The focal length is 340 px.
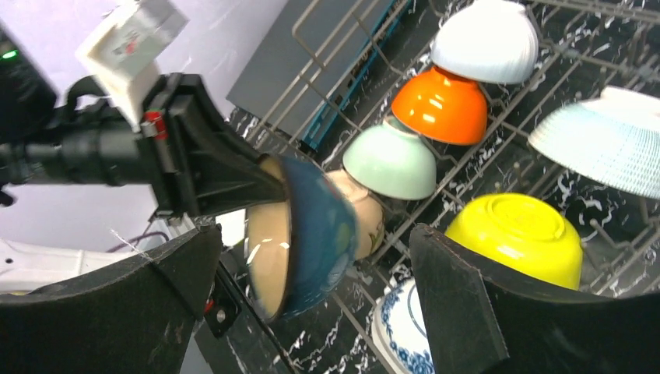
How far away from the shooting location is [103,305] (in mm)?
71

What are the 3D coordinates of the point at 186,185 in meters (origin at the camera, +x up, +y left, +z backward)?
(0.003, 0.106, -0.247)

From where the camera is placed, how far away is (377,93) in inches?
22.87

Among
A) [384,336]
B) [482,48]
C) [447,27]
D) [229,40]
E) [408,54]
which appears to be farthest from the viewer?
[229,40]

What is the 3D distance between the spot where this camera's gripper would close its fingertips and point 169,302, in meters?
0.065

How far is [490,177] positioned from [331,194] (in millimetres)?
288

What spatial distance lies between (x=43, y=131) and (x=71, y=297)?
0.710ft

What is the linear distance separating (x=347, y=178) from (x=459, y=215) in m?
0.146

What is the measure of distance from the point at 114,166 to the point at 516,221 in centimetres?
30.7

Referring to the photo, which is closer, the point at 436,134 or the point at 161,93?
the point at 161,93

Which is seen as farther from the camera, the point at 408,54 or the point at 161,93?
the point at 408,54

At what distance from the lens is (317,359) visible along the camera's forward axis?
0.473 metres

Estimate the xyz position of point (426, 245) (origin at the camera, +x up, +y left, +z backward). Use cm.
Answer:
(-2.0, -3.6, -12.5)

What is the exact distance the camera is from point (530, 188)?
401mm

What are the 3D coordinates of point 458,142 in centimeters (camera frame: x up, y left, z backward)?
(5.3, -14.1, -37.2)

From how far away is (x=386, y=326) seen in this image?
0.945 ft

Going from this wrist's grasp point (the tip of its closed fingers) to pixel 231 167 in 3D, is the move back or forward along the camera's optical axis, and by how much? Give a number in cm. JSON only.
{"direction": "forward", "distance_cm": 10.5}

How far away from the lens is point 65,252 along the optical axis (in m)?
0.465

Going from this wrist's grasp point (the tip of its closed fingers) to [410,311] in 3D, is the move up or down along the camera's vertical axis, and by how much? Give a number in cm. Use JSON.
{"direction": "down", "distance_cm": 8.3}

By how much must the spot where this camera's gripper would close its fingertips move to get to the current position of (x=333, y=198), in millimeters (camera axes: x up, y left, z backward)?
(12, -10, -79)

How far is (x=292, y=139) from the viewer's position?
57.8cm

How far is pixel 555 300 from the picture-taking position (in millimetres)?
61

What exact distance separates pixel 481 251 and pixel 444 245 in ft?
0.582

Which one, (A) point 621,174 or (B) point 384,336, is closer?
(A) point 621,174

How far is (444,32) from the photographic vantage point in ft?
1.262

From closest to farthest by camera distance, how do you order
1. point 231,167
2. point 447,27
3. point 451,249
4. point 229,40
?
point 451,249 → point 231,167 → point 447,27 → point 229,40

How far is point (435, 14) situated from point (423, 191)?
0.360m
